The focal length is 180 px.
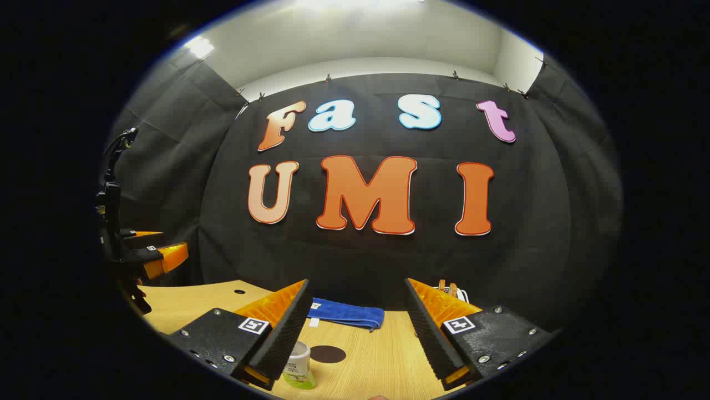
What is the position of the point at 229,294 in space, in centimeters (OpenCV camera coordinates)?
(-52.9, 42.5, 51.1)

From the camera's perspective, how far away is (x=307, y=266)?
643mm

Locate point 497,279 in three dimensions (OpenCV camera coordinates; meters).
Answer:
(0.552, 0.333, 0.475)

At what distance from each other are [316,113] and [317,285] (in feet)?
3.011

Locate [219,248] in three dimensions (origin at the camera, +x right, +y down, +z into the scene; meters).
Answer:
(-0.719, 0.259, 0.704)

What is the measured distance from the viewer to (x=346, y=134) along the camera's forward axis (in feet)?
2.351

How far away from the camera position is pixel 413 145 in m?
0.637

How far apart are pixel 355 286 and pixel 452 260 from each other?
14.54 inches

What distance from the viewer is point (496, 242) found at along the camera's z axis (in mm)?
496

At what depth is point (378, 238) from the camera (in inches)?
23.69

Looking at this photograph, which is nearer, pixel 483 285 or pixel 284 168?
pixel 483 285

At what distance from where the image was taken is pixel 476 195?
0.541 meters

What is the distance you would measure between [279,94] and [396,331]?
158.6 centimetres

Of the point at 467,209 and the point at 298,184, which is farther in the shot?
the point at 298,184

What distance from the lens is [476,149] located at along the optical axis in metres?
0.581

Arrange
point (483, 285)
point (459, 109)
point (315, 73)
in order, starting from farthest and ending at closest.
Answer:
point (315, 73) → point (459, 109) → point (483, 285)

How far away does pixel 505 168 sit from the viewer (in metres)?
0.530

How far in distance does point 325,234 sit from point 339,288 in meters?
0.244

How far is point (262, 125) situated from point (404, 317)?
1297 mm

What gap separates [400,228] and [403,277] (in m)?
0.203

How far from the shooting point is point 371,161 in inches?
25.58

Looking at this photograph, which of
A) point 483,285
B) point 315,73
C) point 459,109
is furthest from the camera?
point 315,73

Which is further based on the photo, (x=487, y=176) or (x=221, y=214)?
(x=221, y=214)
